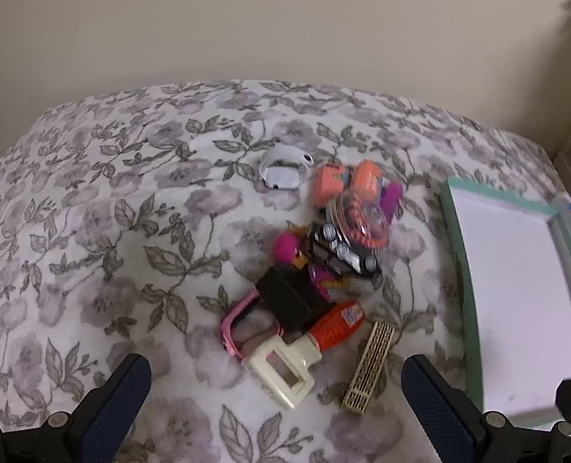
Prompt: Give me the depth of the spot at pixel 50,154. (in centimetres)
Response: 41.0 centimetres

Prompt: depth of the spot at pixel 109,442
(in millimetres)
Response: 58 millimetres

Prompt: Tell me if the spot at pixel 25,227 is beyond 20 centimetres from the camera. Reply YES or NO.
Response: YES

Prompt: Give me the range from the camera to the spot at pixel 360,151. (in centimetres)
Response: 38.4 centimetres

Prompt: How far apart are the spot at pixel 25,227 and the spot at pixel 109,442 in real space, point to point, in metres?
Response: 0.412 metres

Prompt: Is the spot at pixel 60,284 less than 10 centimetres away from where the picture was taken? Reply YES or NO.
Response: NO

